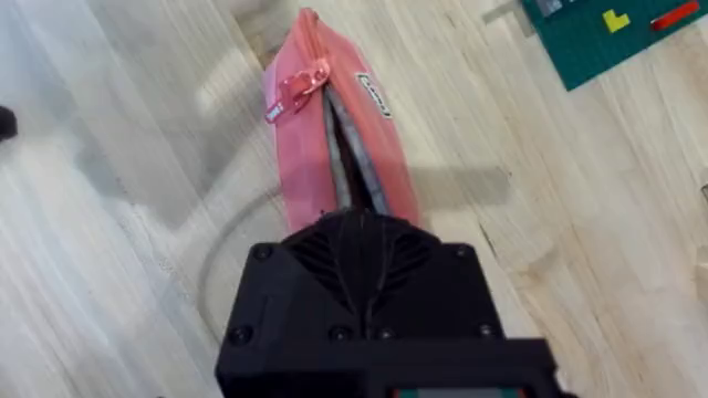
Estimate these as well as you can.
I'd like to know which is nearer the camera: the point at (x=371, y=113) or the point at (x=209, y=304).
In the depth comparison of the point at (x=371, y=113) and the point at (x=209, y=304), the closer one is the point at (x=371, y=113).
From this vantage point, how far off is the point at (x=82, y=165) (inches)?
The camera is separated from the point at (x=82, y=165) by 12.2 in.
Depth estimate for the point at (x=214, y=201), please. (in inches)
The distance between the lens and the point at (x=214, y=201) is 12.4 in.
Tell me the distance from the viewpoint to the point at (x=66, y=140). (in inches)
The point at (x=66, y=140) lies at roughly 12.2 in from the camera.
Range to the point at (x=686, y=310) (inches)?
In camera coordinates, the point at (x=686, y=310) has a depth of 13.1 in.
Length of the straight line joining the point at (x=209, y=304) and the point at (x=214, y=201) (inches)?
The distance of the point at (x=209, y=304) from the point at (x=214, y=201) is about 3.2 in.
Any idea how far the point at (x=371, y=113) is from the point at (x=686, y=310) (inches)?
Straight-line distance, the point at (x=371, y=113) to the point at (x=686, y=310): 12.4 in.
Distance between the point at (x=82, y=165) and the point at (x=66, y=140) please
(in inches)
The vector from the point at (x=82, y=165) to the point at (x=66, y=140) has a length of 0.9 in.
